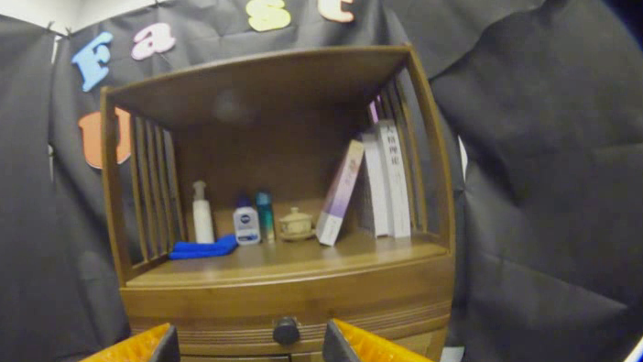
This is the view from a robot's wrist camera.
Please report the distance between the lens and the brown wooden cabinet at x=283, y=279.
Answer:
Close to 40.1 centimetres.
Please report the distance between the lens and the round dark knob at x=286, y=330.
Answer:
Close to 35.0 centimetres.
Please report the distance between the lens and the small lidded jar at x=295, y=224.
Answer:
Close to 68.1 centimetres.
